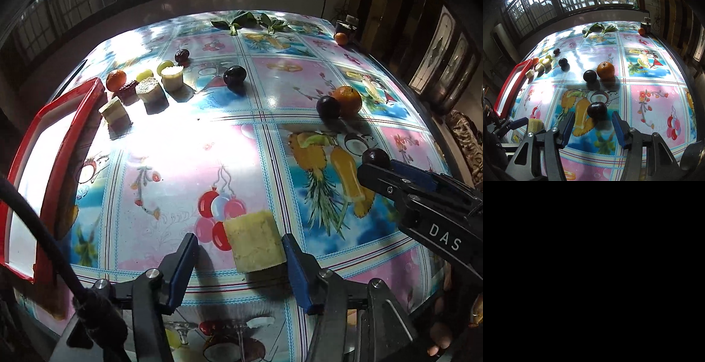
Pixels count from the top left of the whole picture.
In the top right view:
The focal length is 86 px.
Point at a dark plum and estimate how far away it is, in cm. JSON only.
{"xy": [597, 110], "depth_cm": 12.2}
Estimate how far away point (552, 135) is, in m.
0.066
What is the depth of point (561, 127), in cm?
8.1
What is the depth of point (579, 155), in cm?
10.5
